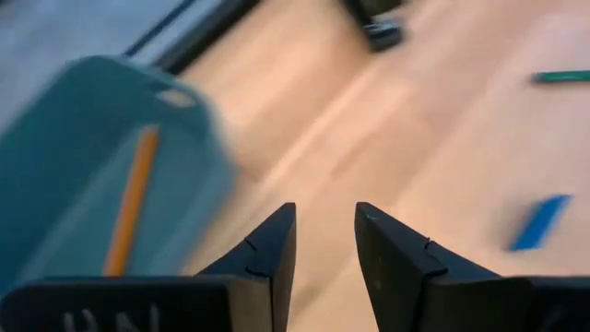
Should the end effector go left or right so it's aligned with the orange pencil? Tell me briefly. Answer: Easy: left.
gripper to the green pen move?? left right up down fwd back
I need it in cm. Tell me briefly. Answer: Approximately 21.3 centimeters right, 4.5 centimeters up and 15.9 centimeters forward.
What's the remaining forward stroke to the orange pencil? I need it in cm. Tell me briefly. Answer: 10.8 centimeters ahead.
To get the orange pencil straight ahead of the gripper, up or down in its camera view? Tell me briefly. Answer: Down from the camera's view.
